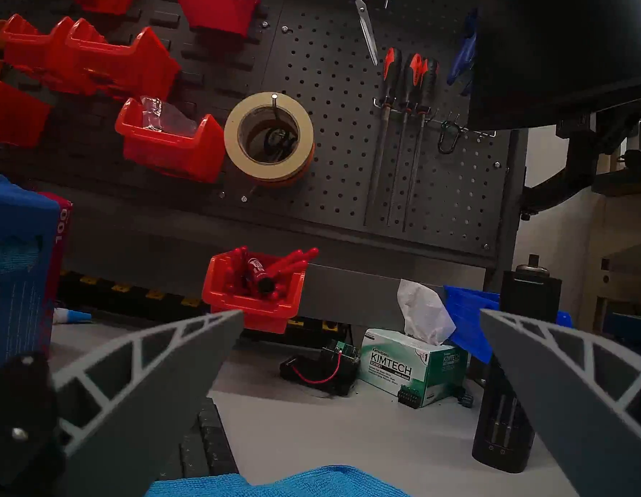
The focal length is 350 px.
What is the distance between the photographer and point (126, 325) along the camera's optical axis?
57.7 centimetres

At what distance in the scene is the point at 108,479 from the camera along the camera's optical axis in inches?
2.35

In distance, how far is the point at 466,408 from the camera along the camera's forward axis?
1.519 ft

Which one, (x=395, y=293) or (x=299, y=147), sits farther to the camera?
(x=395, y=293)

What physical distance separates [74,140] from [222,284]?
0.40 m

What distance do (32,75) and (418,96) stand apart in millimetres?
608

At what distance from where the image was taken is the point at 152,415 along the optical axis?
0.07m

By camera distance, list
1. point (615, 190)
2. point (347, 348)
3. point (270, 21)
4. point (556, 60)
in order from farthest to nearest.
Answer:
1. point (615, 190)
2. point (270, 21)
3. point (347, 348)
4. point (556, 60)

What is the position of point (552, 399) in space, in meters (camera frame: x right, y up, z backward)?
(0.052, -0.035, -0.071)

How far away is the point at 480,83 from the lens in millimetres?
435

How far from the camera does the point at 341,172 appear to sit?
576 millimetres

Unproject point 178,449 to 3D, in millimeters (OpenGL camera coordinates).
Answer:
(-105, -147, -253)

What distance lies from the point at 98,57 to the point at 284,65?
0.28 metres

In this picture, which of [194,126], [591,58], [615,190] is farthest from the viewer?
[615,190]

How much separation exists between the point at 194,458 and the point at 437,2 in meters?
0.77

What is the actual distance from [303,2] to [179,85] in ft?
0.86

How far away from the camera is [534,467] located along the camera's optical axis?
1.041 feet

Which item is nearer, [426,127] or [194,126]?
[194,126]

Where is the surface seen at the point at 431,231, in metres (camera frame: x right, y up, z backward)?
(0.188, 0.026, -0.583)

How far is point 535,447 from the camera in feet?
1.18

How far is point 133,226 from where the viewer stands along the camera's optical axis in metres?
0.56

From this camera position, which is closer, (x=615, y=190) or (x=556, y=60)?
(x=556, y=60)

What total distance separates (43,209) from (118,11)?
43.0 centimetres
